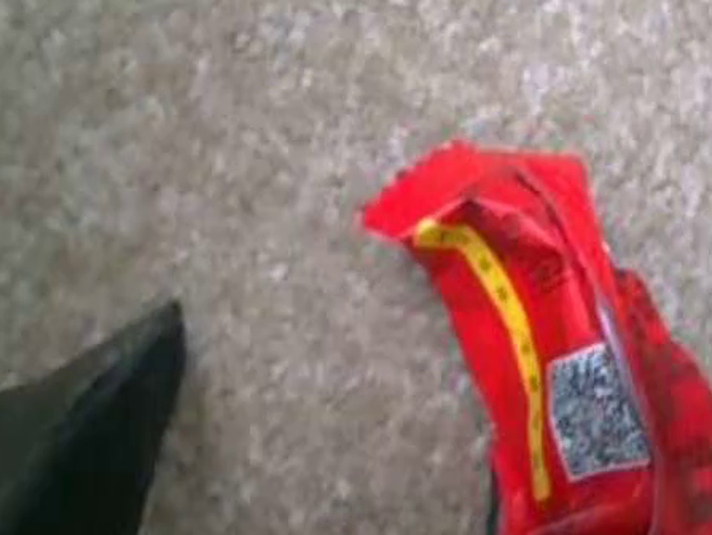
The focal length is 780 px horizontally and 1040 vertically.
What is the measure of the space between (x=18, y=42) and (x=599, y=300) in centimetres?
9.3

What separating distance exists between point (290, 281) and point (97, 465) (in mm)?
38

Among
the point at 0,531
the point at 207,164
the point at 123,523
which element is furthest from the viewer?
the point at 207,164

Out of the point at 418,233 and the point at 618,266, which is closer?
the point at 418,233

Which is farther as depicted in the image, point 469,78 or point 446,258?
point 469,78

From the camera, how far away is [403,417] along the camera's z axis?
0.12 meters

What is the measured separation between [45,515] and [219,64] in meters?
0.06

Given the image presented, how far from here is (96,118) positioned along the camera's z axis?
12.6cm

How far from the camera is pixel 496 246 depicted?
0.10 metres

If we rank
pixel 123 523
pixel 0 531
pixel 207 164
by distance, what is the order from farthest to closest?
pixel 207 164 → pixel 123 523 → pixel 0 531

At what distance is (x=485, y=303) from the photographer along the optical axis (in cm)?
11.1

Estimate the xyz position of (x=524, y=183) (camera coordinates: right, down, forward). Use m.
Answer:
(0.023, -0.009, 0.107)

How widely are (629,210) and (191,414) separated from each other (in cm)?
7.7

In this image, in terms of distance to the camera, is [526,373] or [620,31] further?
[620,31]

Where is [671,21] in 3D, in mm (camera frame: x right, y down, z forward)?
(58, -34, 139)

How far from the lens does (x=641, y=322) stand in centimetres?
11.8

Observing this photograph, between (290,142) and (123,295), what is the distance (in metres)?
0.03

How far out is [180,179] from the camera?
12.5 cm

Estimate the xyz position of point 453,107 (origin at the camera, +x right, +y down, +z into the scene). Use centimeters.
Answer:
(1.7, -2.0, 13.2)

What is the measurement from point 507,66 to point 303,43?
3.5cm

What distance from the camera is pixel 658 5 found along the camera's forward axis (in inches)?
5.48

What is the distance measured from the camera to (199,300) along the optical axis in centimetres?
12.2

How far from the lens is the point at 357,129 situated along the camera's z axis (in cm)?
12.9
